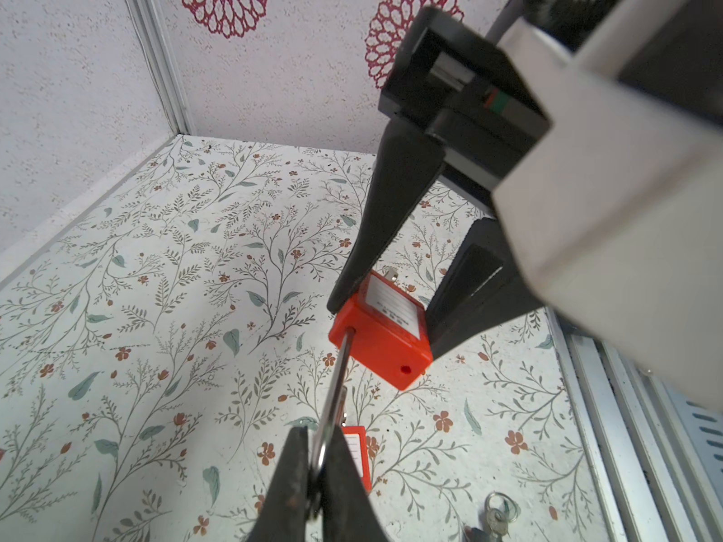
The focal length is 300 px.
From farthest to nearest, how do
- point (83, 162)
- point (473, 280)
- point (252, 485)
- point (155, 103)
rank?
point (155, 103) > point (83, 162) > point (252, 485) > point (473, 280)

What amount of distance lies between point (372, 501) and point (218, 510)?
0.418 ft

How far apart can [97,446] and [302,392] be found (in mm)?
196

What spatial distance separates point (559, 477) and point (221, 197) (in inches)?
21.69

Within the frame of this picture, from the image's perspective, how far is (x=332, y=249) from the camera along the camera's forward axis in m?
0.447

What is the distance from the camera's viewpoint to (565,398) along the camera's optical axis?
33.7 centimetres

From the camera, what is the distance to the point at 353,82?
0.606 meters

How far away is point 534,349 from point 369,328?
0.315m

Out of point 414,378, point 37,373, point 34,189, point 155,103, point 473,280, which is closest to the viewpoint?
point 414,378

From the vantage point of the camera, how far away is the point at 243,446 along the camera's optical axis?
26.9cm

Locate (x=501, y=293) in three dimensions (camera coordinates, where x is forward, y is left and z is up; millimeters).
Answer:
(118, -49, -8)

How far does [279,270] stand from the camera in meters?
0.413

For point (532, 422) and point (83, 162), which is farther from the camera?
point (83, 162)

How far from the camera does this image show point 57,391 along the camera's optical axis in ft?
0.906

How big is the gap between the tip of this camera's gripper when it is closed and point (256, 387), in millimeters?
241

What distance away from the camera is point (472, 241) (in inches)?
6.35

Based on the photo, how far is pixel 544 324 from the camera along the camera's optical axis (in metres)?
0.393

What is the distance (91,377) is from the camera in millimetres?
290

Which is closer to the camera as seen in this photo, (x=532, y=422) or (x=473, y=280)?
(x=473, y=280)

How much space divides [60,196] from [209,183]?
0.833 ft

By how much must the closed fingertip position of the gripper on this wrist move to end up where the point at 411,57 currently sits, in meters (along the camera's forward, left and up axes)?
(0.008, -0.031, 0.114)

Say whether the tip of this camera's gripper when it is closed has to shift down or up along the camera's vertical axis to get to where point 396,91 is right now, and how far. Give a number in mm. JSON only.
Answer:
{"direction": "up", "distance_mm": 109}

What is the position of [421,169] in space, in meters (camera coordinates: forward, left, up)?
(0.104, -0.019, 0.032)

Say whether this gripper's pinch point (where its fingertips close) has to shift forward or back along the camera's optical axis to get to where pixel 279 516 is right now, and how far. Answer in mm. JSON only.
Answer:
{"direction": "back", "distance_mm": 34}

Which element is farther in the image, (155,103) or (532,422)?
(155,103)

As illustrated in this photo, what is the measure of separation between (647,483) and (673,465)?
1.16 inches

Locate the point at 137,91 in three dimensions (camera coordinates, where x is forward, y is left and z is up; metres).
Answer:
(0.577, 0.476, 0.360)
